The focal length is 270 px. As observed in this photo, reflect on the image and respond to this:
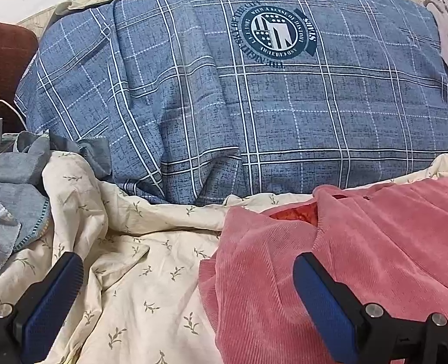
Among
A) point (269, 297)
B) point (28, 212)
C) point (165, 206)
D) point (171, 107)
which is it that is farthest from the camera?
point (171, 107)

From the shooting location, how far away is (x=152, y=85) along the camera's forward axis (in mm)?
412

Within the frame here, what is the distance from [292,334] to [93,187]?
11.33 inches

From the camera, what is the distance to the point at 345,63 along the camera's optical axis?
1.392ft

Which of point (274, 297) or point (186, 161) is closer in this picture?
point (274, 297)

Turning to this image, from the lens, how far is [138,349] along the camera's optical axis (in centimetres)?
18.6

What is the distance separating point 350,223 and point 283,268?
74 mm

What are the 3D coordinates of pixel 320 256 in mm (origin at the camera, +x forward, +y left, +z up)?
(189, -75, -56)

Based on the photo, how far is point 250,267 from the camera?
0.632 feet

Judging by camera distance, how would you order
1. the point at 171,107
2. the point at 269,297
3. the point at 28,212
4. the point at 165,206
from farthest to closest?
the point at 171,107 > the point at 165,206 > the point at 28,212 > the point at 269,297

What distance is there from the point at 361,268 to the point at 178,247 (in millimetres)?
224

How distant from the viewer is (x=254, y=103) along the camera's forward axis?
0.424m

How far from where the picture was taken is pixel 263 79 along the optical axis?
1.406ft

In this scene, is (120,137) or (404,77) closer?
(120,137)

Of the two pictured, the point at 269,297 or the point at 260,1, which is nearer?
the point at 269,297

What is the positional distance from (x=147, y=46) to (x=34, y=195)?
324mm

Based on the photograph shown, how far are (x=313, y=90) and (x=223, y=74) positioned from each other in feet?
0.516

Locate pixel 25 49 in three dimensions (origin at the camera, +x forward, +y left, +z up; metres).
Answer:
(0.559, 0.580, 0.407)

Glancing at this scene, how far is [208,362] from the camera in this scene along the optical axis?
0.563 ft

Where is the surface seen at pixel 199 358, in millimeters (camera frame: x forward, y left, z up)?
(174, 14, -138)

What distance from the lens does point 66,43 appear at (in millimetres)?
418

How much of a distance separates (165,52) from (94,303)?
1.317ft

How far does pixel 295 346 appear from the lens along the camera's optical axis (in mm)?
133
